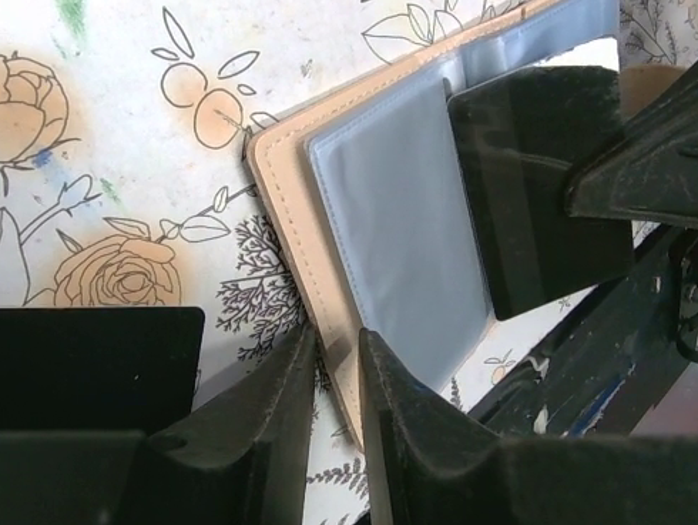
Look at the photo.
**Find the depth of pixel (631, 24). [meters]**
approximately 0.226 m

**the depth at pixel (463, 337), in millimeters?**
approximately 185 mm

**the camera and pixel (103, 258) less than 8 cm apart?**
nope

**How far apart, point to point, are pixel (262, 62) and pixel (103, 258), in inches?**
approximately 2.1 in

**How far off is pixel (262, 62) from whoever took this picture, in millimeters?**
approximately 124 mm

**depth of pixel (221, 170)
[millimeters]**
approximately 124 mm

